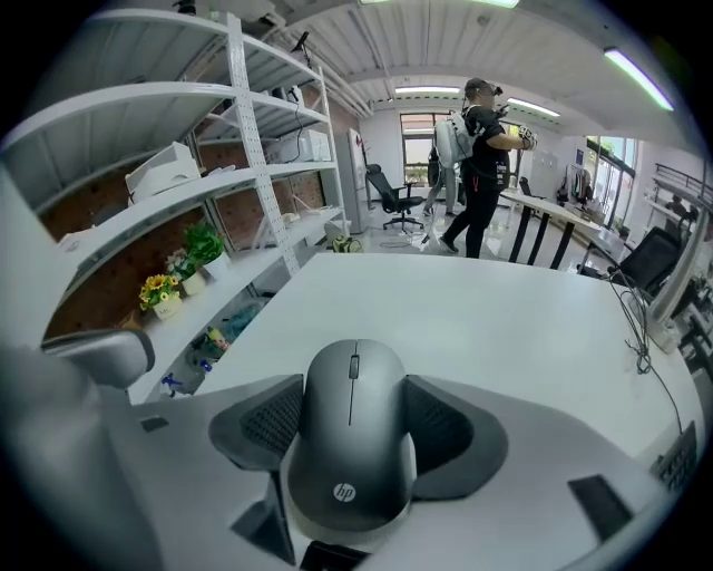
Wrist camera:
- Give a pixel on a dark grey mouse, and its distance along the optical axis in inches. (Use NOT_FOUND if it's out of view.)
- x=350, y=439, 2.7 in
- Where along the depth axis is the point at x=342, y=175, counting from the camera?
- Estimated at 81.5 in.
